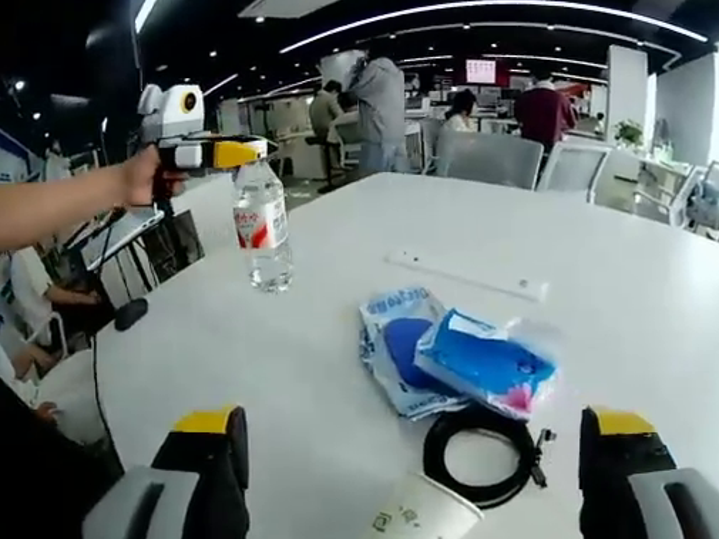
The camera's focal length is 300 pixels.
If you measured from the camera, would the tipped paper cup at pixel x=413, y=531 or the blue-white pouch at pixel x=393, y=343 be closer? the tipped paper cup
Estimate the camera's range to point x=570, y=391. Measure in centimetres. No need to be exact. 27 centimetres
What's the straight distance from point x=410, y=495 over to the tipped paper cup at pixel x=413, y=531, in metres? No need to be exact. 0.03 metres
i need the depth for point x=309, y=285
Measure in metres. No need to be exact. 0.55 metres
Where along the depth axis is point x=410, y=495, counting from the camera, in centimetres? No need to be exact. 16 centimetres
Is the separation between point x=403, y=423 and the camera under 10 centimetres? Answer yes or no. no
